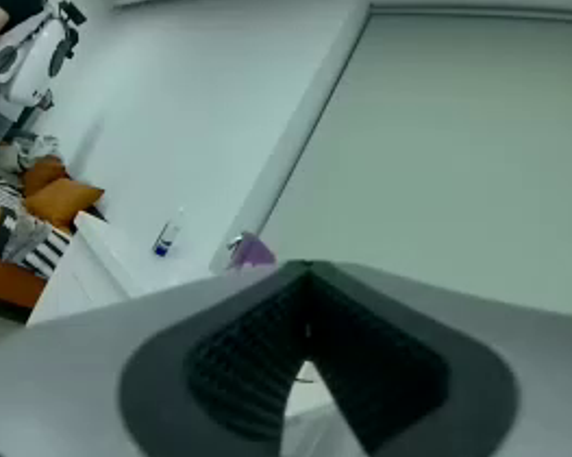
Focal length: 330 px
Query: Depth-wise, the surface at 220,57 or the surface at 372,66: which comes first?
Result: the surface at 372,66
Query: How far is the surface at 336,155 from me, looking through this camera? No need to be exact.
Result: about 1.5 m
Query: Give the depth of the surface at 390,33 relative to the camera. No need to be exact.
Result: about 1.5 m
